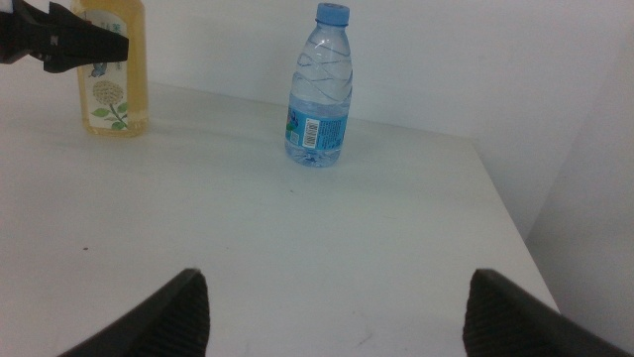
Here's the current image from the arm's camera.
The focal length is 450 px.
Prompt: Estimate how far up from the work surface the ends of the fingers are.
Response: ~0.153m

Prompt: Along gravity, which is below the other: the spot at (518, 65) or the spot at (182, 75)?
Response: the spot at (182, 75)

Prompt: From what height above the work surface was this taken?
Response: ~0.238m

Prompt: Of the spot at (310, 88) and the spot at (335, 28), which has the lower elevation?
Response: the spot at (310, 88)

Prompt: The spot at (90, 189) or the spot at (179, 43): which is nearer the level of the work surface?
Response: the spot at (90, 189)

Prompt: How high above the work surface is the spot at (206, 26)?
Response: ~0.092m

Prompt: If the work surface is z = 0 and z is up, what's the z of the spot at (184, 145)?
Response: ~0.000m

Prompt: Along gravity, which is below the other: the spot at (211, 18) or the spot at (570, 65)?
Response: the spot at (211, 18)

